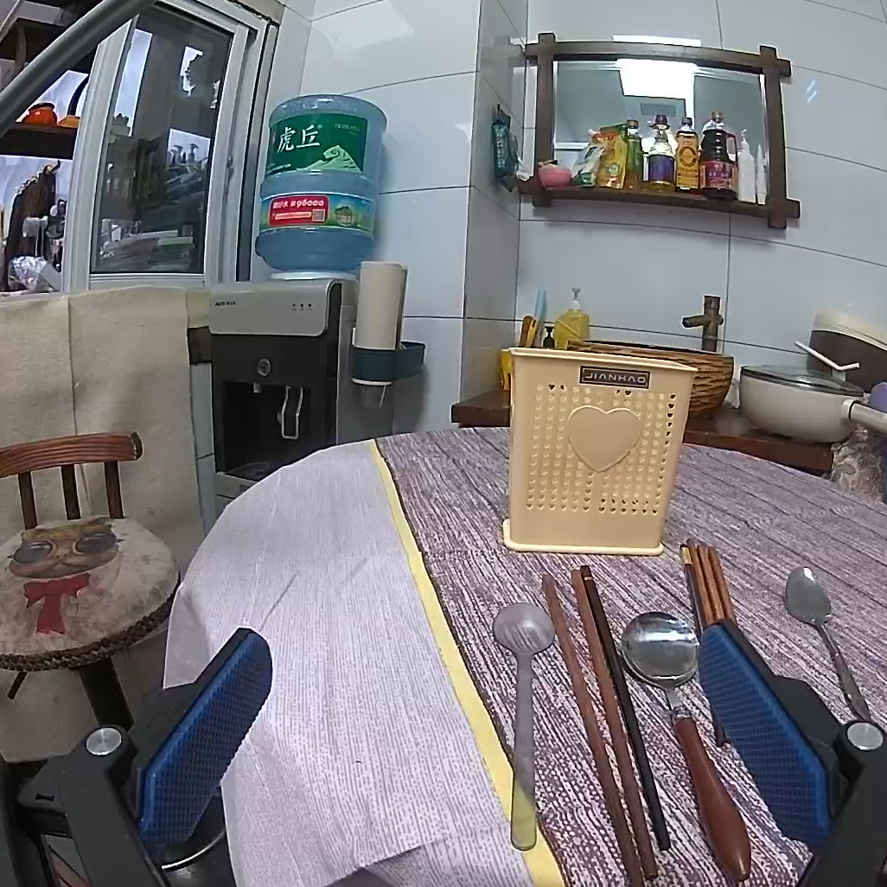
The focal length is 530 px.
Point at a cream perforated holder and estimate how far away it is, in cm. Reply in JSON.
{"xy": [594, 423], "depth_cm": 38.5}
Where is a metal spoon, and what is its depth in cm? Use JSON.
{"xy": [522, 629], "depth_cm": 29.5}
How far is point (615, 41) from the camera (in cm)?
110.5
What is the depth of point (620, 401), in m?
0.38
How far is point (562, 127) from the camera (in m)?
1.28
